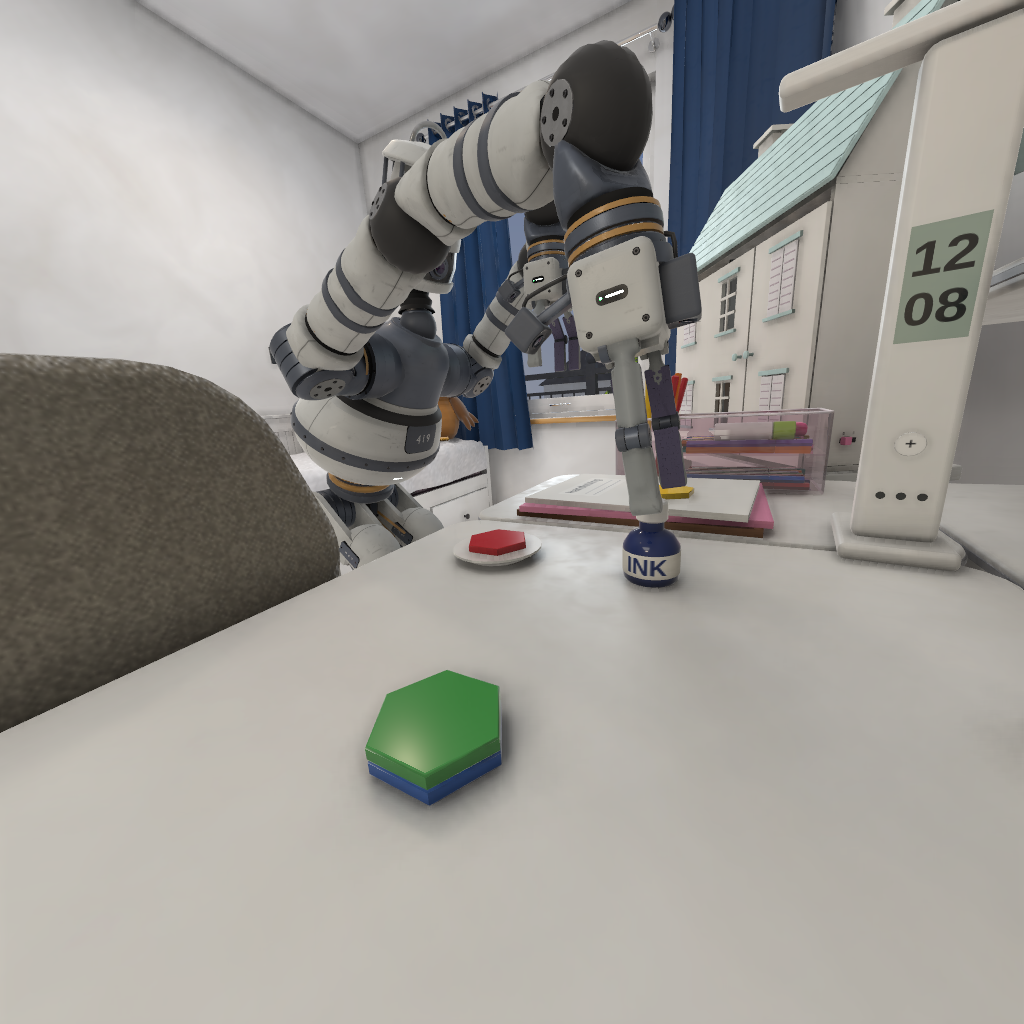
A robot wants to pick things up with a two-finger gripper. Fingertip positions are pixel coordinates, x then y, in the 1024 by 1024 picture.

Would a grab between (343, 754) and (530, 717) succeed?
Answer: Yes

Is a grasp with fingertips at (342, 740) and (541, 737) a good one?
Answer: Yes

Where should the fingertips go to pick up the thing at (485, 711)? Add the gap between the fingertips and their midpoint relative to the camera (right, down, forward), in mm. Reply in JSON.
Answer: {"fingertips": [[341, 760], [528, 712]], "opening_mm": 79, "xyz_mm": [-31, 95, 173]}

